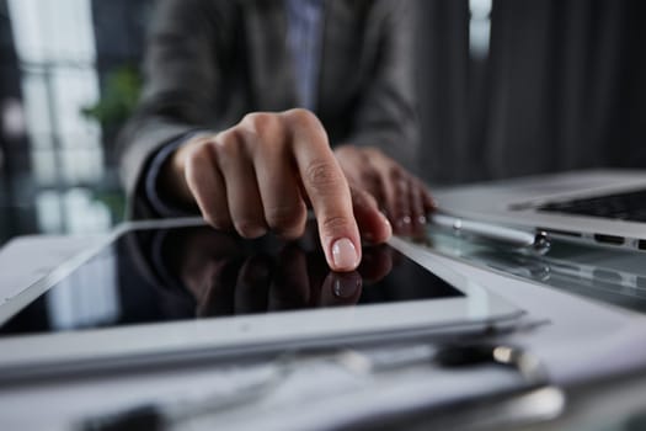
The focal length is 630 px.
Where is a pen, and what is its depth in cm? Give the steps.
Pixel: (494, 232)
Endpoints: (430, 217), (549, 244)
Size in pixels = √((549 - 430)² + (244 - 217)²) = 122 px
Physical size ≈ 10.5 cm
Distance from the camera = focal length · physical size / size in pixels = 630 · 10.5 / 122 = 54.2 cm
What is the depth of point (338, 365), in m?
0.338
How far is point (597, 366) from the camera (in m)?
0.338
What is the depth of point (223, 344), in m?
0.344
